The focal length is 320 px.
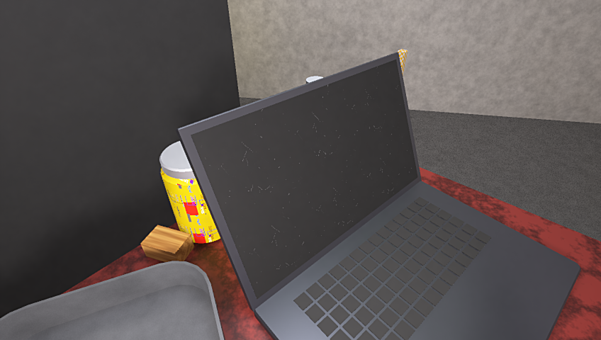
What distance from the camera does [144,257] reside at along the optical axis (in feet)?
1.380

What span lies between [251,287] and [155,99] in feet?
1.709

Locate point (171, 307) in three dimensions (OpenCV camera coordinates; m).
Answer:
(-0.147, 0.158, 0.361)

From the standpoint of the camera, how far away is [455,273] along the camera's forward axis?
0.388 m

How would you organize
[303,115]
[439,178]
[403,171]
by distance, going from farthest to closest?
1. [439,178]
2. [403,171]
3. [303,115]

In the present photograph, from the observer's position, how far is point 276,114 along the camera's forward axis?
0.348 meters

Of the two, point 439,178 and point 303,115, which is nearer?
point 303,115

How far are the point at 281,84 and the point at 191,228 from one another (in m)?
2.407

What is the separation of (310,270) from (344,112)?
205mm

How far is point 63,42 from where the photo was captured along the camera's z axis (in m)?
0.531

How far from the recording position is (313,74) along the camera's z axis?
2.588m

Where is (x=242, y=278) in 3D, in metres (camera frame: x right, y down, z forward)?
(-0.062, 0.117, 0.339)

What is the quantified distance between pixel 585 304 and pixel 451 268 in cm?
15.1

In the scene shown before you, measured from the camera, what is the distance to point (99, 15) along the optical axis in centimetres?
55.5

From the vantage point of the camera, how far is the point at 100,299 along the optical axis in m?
0.350

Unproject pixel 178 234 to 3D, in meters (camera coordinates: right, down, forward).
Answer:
(-0.161, 0.085, 0.418)

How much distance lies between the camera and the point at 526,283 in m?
0.377

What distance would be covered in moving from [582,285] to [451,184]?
0.213 meters

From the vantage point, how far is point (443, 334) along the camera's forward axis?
0.330 meters

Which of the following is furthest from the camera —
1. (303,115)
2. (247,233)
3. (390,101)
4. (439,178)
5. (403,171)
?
(439,178)

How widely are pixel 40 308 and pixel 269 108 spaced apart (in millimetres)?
313

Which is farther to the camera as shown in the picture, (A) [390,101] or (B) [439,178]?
(B) [439,178]
